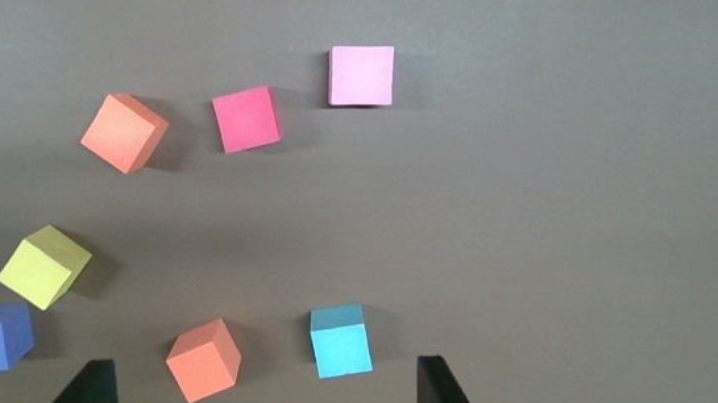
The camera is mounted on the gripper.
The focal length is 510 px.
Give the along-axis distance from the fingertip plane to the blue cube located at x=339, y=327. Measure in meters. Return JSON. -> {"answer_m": 0.388}
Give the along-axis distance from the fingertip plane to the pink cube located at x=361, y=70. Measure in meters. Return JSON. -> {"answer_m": 0.371}
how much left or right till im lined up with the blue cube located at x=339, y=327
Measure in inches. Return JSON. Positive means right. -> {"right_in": 2.2}
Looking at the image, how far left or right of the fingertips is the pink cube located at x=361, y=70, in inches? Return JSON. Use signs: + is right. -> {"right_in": 2.9}
